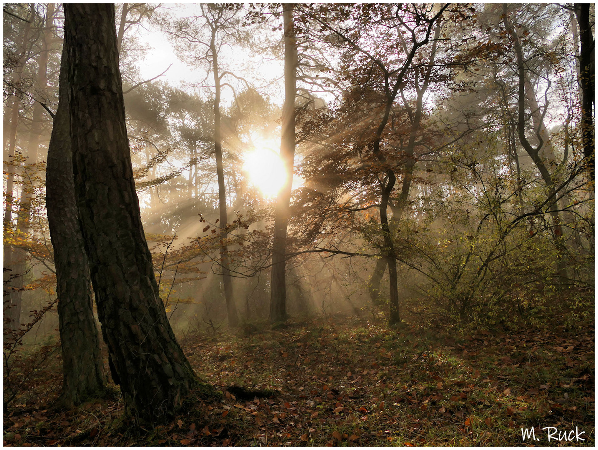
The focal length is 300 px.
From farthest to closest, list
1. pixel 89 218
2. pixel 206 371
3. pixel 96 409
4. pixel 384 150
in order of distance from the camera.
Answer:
pixel 384 150 → pixel 206 371 → pixel 96 409 → pixel 89 218

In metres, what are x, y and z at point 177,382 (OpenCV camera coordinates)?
(-1.12, 1.45, 2.75)

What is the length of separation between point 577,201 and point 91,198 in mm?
6714

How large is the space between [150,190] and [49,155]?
15.2 m

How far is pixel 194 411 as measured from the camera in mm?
2701

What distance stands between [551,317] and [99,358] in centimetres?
749

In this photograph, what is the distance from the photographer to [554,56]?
693cm

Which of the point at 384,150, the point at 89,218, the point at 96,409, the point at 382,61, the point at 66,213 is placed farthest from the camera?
the point at 382,61

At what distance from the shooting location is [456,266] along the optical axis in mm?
5531

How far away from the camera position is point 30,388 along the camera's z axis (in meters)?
4.45

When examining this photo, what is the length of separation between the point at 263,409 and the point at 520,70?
10.5m

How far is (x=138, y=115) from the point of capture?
1438 centimetres

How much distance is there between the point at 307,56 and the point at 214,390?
10.3m

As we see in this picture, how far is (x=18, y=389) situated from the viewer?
11.4 feet

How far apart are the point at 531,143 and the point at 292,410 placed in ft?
65.0

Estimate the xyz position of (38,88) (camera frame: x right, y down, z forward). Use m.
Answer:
(-10.58, -5.57, 12.10)

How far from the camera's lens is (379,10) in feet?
18.1

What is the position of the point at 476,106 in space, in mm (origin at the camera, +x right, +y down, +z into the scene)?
(9100, -6113, 15289)

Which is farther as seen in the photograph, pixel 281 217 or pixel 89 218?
pixel 281 217

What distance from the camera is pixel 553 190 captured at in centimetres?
603

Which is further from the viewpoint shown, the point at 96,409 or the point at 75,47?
the point at 96,409

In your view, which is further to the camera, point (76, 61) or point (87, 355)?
point (87, 355)

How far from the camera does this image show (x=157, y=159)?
8.74m
